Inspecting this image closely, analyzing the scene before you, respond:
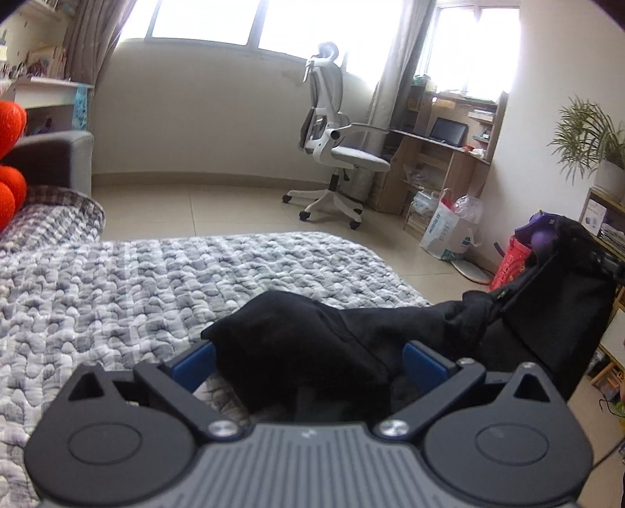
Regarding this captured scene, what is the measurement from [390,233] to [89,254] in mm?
1912

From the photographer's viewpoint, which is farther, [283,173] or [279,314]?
[283,173]

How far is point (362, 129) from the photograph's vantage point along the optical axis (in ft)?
4.93

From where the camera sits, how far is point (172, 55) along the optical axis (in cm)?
144.4

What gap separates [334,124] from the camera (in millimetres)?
1506

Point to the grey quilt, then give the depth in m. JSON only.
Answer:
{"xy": [137, 289], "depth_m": 0.277}

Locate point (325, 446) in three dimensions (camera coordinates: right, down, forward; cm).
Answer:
(0.4, 3.7, 5.6)

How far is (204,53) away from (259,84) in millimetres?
495

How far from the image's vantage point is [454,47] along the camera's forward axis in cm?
180.2

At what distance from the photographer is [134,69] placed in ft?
4.50

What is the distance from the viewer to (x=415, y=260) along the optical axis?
167.7cm

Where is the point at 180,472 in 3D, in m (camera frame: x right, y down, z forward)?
(-0.025, 0.039, 0.045)

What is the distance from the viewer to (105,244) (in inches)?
13.68

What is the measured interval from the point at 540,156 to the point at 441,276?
105.4cm

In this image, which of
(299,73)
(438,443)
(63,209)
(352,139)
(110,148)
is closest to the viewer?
(438,443)

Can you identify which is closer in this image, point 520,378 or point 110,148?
point 520,378

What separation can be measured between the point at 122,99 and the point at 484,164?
259.1 cm

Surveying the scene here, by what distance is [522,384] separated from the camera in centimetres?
7.2

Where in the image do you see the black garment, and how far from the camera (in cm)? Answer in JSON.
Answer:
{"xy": [313, 344], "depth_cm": 18.4}
